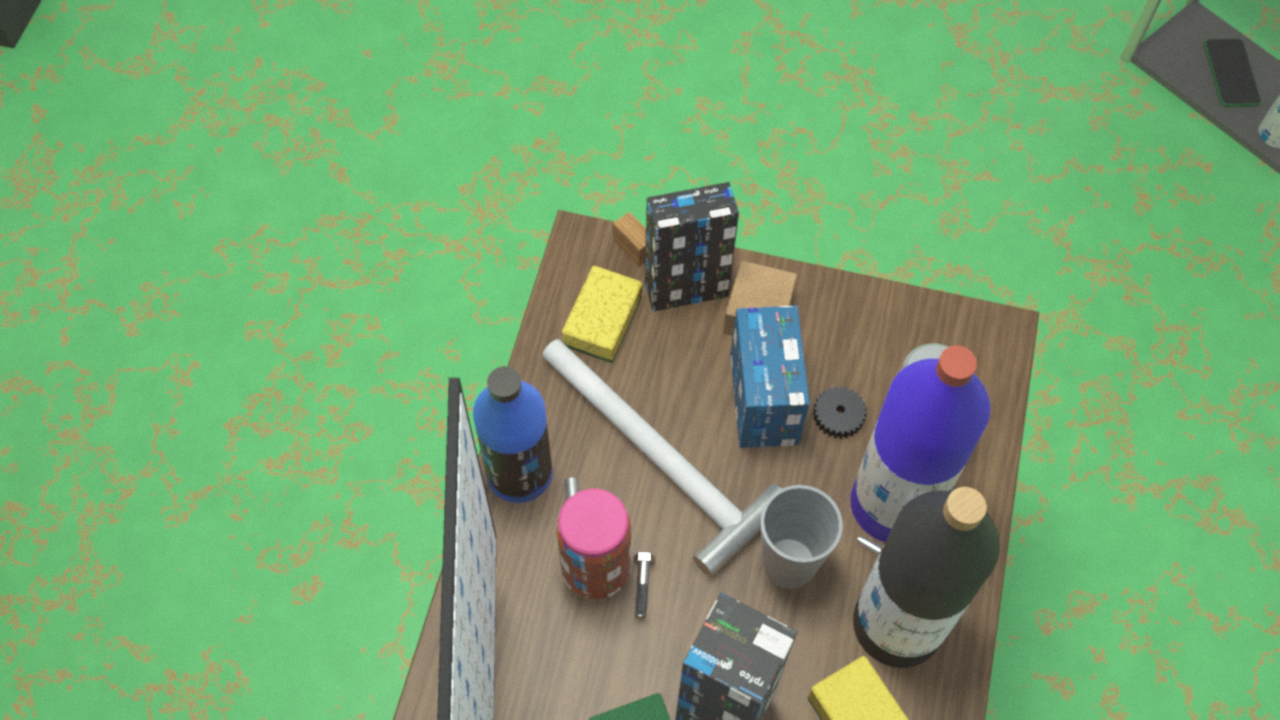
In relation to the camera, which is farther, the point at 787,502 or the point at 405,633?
the point at 405,633

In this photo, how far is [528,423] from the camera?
1.29m

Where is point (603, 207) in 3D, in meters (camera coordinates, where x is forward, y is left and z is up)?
(2.386, 0.061, 0.257)

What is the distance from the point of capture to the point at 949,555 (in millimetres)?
1123

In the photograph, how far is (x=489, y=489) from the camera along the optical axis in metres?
1.43

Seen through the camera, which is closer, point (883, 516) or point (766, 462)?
point (883, 516)

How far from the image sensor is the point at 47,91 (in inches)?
97.90

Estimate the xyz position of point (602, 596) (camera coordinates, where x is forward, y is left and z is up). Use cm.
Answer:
(136.9, 3.6, -22.8)

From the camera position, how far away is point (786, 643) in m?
1.13

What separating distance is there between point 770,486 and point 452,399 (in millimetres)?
495

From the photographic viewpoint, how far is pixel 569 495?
1415 mm

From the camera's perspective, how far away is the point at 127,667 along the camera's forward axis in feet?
6.63

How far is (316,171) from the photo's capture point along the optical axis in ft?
7.92

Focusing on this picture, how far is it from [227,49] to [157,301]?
519 millimetres

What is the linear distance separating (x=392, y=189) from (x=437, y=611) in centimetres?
117.7

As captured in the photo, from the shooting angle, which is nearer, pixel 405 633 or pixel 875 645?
pixel 875 645

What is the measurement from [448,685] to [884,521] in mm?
582
